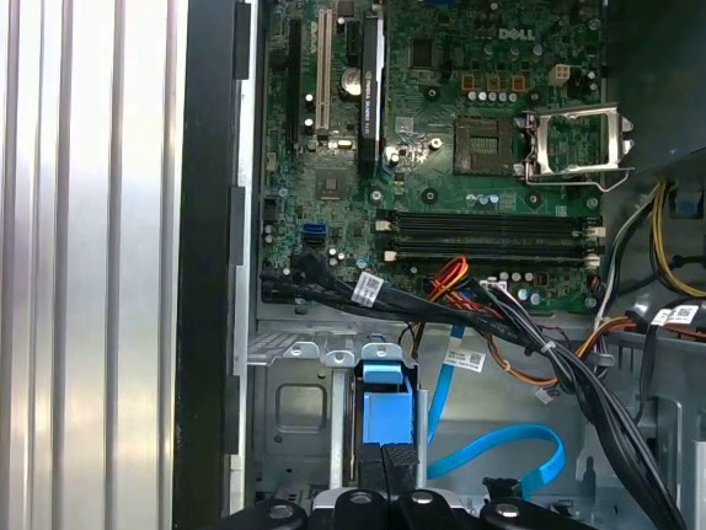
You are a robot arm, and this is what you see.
The distance between the camera and the surface at (604, 192) comes out to 36 centimetres.
The distance between the camera and the surface at (394, 364) comes out to 21 centimetres.
The distance between the camera and the surface at (388, 432) comes out to 21 centimetres.
The distance between the camera and the surface at (447, 7) comes out to 36 centimetres.
The distance between the camera and the surface at (11, 181) comes out to 37 centimetres.
The distance between the camera and the surface at (300, 89) comes out to 35 centimetres.
The surface at (11, 181) and the surface at (300, 89) sit about 23 centimetres from each other.
